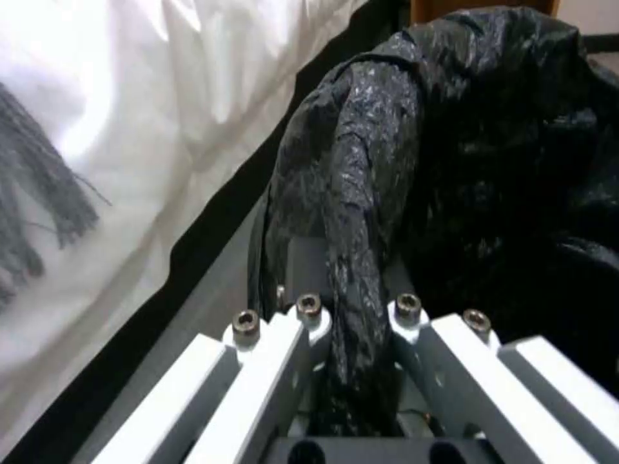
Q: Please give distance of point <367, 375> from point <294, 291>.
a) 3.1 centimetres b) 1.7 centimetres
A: a) 3.1 centimetres
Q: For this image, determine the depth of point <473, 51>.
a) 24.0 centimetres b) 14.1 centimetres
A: b) 14.1 centimetres
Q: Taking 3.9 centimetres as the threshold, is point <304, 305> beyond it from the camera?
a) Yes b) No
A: a) Yes
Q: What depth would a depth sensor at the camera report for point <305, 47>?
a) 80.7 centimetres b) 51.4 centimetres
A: b) 51.4 centimetres
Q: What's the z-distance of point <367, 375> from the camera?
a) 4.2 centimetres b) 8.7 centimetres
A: b) 8.7 centimetres
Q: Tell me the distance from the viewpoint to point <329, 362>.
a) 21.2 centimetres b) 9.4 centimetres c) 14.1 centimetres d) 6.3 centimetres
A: b) 9.4 centimetres
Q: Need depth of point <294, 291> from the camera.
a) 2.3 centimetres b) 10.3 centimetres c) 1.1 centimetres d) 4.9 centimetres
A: b) 10.3 centimetres
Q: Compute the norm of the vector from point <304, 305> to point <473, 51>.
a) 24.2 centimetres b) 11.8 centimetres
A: b) 11.8 centimetres
